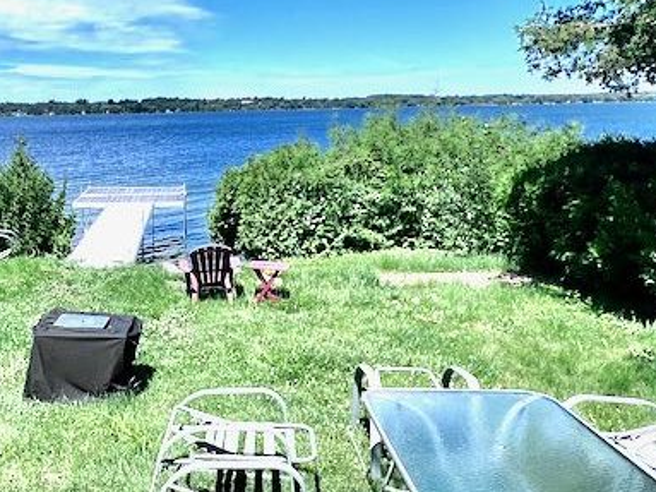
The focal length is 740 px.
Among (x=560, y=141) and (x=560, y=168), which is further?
(x=560, y=141)

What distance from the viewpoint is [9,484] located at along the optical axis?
4.89m

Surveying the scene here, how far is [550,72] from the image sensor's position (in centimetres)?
1444

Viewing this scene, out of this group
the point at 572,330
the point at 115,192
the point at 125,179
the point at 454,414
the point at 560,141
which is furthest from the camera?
the point at 125,179

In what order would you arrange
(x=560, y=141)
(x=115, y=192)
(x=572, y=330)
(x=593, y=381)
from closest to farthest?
(x=593, y=381)
(x=572, y=330)
(x=560, y=141)
(x=115, y=192)

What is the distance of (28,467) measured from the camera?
5.18 metres

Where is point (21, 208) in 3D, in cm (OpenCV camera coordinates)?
(-660, -84, 1485)

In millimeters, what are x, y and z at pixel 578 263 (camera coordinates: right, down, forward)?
(3458, 304, 12582)

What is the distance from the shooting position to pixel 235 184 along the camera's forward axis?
17.8 meters

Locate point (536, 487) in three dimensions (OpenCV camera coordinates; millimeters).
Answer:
(962, 1217, 4074)

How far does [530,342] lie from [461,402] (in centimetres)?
457

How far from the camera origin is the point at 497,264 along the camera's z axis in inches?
603

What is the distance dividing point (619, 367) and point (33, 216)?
1126cm

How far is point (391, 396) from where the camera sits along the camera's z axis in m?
5.14

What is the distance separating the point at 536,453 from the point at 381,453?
1.32 metres

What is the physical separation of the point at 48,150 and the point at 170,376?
60355 mm

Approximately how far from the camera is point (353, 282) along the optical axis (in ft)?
41.1

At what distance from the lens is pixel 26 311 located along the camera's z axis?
9.53 meters

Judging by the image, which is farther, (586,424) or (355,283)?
(355,283)

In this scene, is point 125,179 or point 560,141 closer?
point 560,141

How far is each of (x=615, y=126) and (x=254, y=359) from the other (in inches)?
3003

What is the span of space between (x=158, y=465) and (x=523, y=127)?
16.6 metres

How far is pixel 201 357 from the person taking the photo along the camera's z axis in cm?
810
